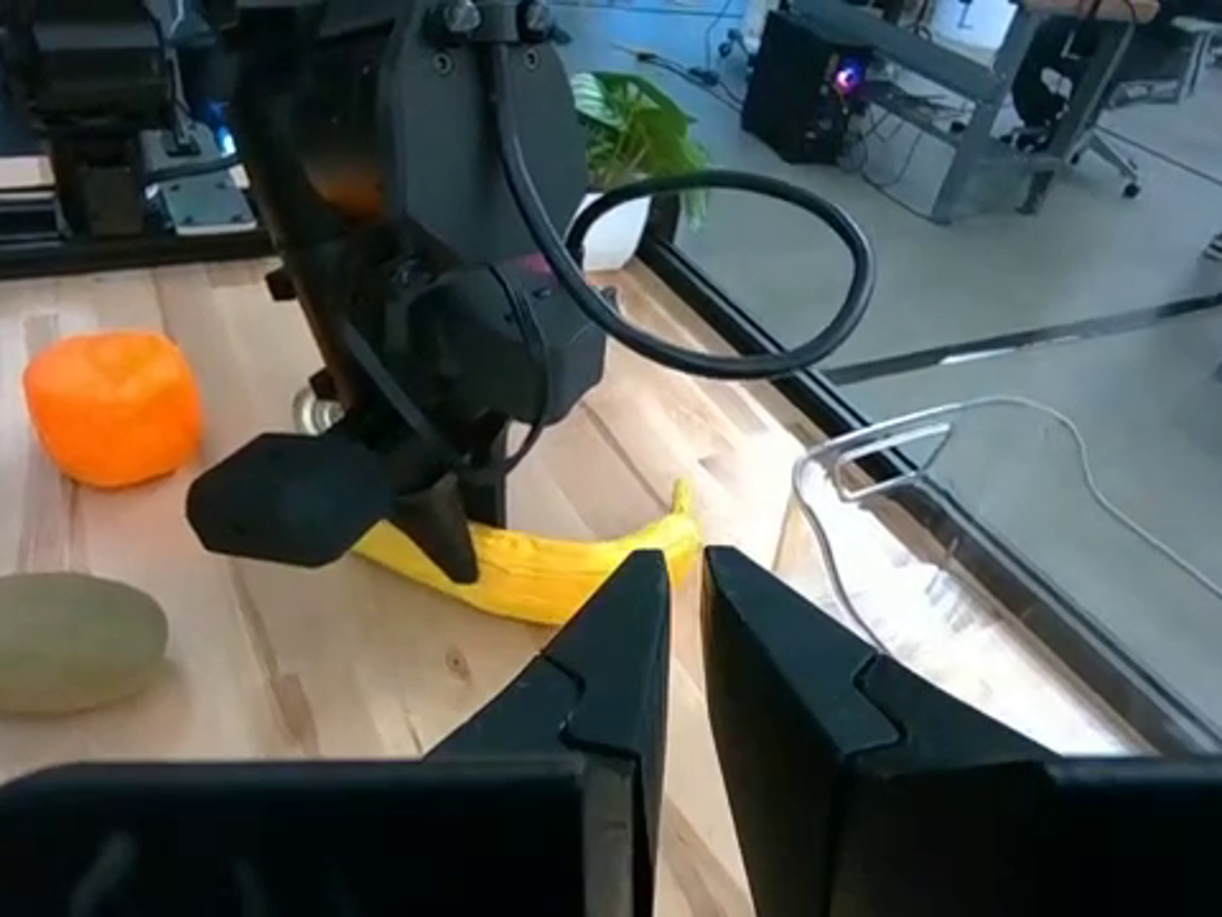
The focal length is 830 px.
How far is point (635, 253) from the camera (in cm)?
67.2
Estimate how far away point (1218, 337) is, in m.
2.824
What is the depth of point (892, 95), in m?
3.363
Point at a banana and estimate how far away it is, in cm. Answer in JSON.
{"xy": [543, 574], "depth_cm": 36.1}
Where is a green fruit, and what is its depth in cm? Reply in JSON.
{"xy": [52, 638], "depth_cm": 28.7}
